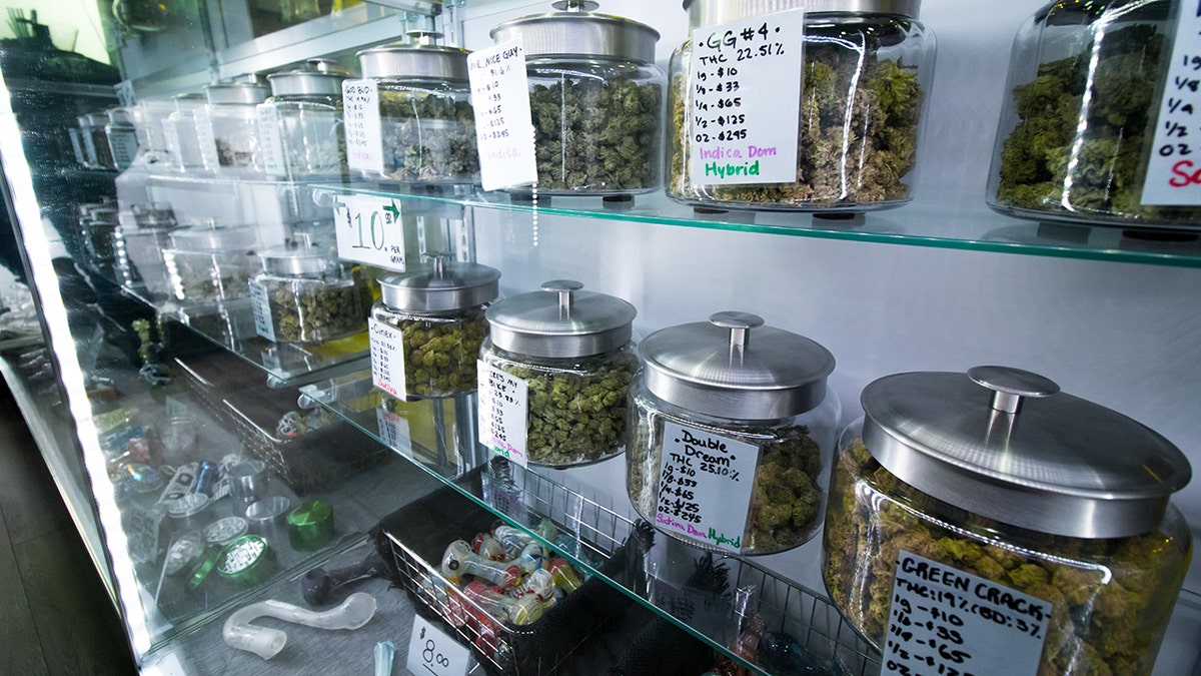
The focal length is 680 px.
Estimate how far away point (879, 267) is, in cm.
50.8
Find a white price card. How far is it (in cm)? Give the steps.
Position in the image: (746, 100)
Edges: (733, 183), (759, 17)
Size in the image = √((759 - 733)² + (183 - 17)²) = 168 px
True size ≈ 9.5 cm
Distance = focal length × true size / size in the image = 680 × 9.5 / 168 = 38.5 cm
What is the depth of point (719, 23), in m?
0.40
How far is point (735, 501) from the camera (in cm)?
44.3
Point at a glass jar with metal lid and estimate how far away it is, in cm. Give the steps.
Position in the image: (732, 435)
Edges: (725, 311), (739, 552)
Size in the image = √((739 - 725)² + (552 - 311)²) = 241 px
True size ≈ 16.0 cm
Distance = focal length × true size / size in the image = 680 × 16.0 / 241 = 45.1 cm
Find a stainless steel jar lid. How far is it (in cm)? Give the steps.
Position in the image: (1022, 453)
Edges: (864, 409), (1183, 486)
Size in the image = √((1183 - 864)² + (486 - 409)²) = 328 px
True size ≈ 16.6 cm
Distance = focal length × true size / size in the image = 680 × 16.6 / 328 = 34.4 cm
